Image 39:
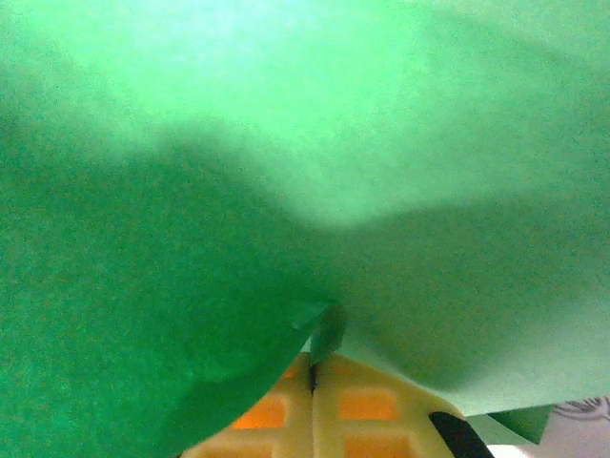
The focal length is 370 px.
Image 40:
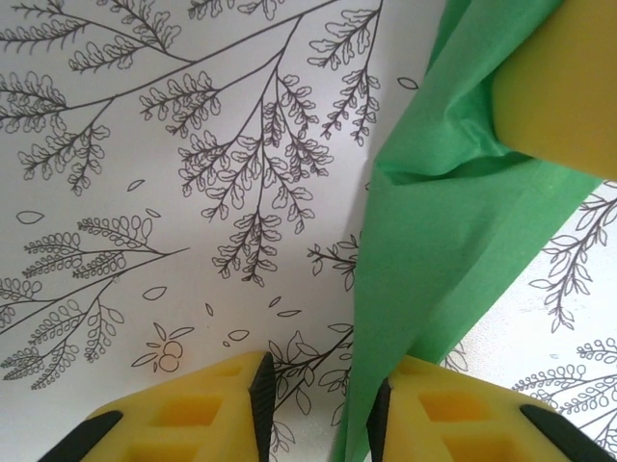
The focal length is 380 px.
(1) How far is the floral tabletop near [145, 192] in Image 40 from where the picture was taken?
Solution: 3.6 in
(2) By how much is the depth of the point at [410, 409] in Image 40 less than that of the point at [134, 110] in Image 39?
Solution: 0.9 in
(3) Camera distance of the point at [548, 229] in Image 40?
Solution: 3.4 in
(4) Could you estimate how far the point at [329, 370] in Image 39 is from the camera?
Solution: 3.1 in
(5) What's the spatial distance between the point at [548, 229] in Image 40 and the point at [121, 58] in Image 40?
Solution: 4.2 in
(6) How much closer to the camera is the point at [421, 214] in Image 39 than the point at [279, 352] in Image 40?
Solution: 0.8 in
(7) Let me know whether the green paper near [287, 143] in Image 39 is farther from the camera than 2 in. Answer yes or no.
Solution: yes
